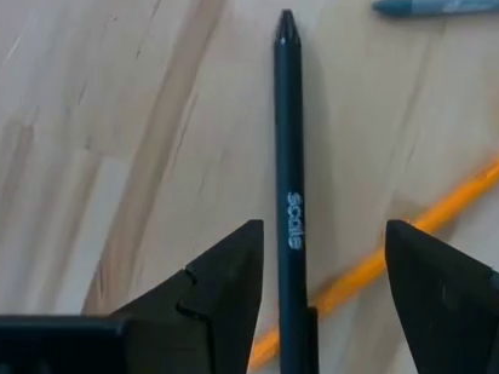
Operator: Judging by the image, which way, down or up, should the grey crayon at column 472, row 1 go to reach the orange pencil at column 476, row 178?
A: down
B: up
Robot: A
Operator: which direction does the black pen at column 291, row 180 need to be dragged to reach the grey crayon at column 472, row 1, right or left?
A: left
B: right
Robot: B
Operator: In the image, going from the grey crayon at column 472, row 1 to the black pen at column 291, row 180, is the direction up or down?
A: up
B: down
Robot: B
